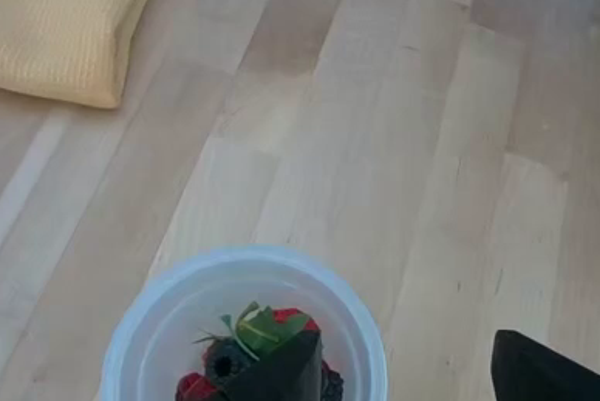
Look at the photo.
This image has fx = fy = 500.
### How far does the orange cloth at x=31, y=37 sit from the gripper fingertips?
308 mm

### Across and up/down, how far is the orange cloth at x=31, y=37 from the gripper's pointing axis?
left by 198 mm, up by 83 mm

